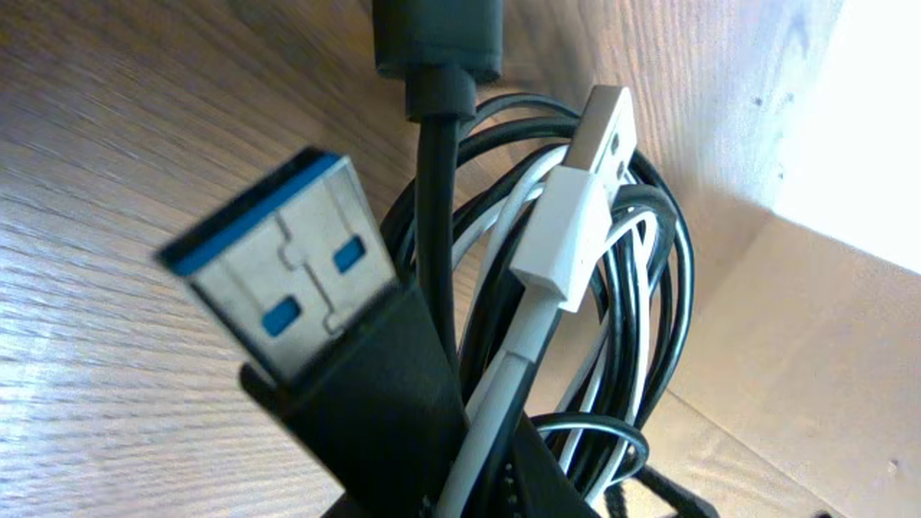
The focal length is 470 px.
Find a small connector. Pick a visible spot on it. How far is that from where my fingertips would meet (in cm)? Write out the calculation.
Where the fingertips would meet: at (459, 425), depth ≈ 9.5 cm
Small connector: at (282, 265), depth ≈ 4.6 cm
Ahead = object depth − fingertip depth = 4.6 − 9.5 = -4.9 cm
Right of the fingertips ≈ -1.7 cm
Down from the fingertips ≈ -3.3 cm
Straight-line distance = √(ahead² + right² + down²) = √((-4.9)² + (-1.7)² + (-3.3)²) = 6.1 cm
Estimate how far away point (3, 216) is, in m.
0.075
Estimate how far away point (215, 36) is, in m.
0.083
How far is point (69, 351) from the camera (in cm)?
9.4
